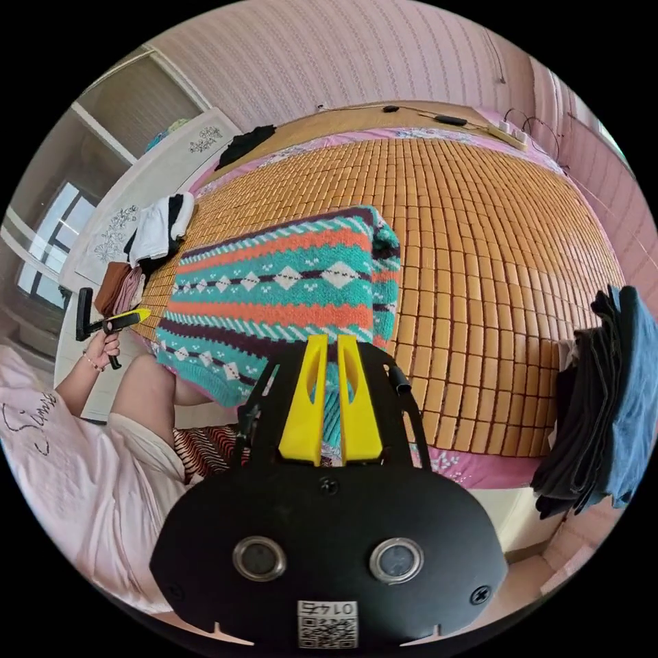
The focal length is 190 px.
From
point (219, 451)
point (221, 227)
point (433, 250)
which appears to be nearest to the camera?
point (433, 250)

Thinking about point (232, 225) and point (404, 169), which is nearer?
point (404, 169)

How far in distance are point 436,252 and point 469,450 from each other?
1.063ft

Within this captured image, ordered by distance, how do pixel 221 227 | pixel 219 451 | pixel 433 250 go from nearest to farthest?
pixel 433 250 → pixel 219 451 → pixel 221 227

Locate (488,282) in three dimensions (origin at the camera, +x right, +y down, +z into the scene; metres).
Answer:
(0.265, -0.090, 0.254)

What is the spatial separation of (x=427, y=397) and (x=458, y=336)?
103 millimetres

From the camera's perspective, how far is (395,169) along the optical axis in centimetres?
40.6

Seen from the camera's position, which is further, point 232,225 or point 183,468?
point 232,225

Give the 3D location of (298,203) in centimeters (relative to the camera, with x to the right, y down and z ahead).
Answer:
(-9.1, -37.0, 46.6)

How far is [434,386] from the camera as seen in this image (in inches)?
9.56

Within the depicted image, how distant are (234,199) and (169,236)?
323 millimetres

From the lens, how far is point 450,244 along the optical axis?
0.958 ft

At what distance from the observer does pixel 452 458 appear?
0.208m

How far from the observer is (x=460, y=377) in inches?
9.22

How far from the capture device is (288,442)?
6.2 centimetres

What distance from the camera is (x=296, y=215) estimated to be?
0.450 meters

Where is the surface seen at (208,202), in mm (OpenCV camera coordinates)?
(-665, -719, 769)

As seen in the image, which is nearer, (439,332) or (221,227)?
(439,332)

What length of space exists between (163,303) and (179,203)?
525 millimetres

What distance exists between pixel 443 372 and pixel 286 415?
0.817 ft

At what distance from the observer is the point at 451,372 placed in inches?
9.47

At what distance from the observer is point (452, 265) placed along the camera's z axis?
28.2cm

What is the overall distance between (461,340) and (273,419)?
28.1 cm
